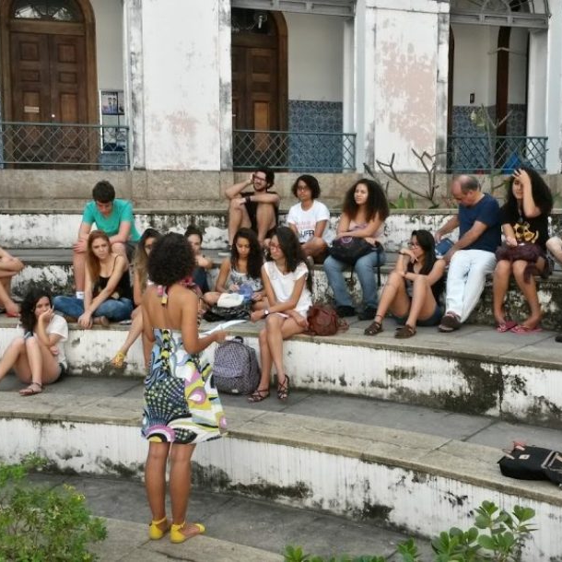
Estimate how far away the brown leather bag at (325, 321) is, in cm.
657.0
